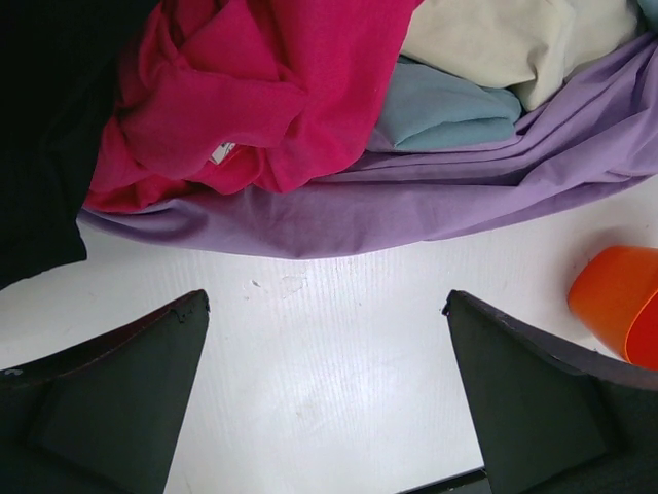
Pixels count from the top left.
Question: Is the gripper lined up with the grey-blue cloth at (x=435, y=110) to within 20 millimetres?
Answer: No.

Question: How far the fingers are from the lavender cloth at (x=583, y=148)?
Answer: 222 millimetres.

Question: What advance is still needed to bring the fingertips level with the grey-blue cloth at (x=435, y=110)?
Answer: 97 millimetres.

